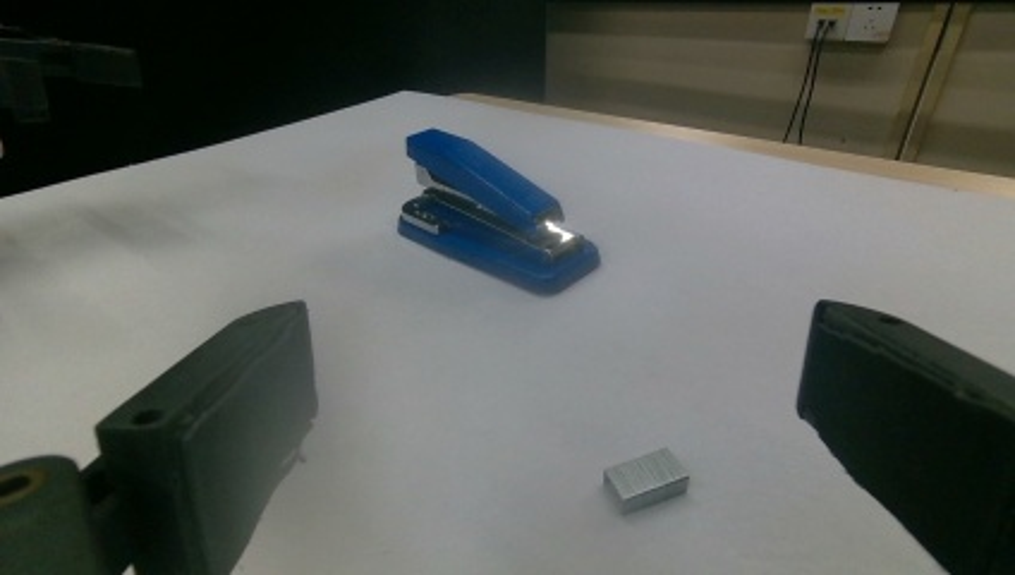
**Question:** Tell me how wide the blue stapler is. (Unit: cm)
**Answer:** Maybe 5.6 cm.

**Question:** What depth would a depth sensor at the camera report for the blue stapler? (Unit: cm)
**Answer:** The camera is 30.0 cm from the blue stapler.

